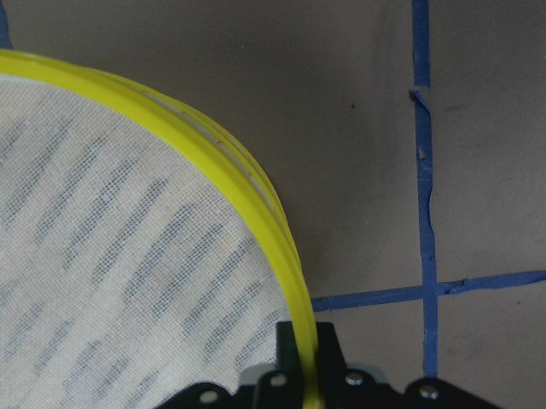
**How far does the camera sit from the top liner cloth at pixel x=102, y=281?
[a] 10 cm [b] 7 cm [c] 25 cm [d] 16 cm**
[d]

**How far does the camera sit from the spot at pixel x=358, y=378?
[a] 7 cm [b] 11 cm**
[b]

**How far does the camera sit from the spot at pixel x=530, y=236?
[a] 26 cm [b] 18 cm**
[a]

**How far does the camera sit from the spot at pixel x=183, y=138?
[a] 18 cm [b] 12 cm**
[b]

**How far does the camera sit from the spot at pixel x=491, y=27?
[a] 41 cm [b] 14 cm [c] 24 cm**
[c]

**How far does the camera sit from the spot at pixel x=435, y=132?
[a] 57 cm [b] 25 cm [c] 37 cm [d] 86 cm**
[b]

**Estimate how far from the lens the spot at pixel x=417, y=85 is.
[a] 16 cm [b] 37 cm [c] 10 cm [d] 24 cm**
[d]

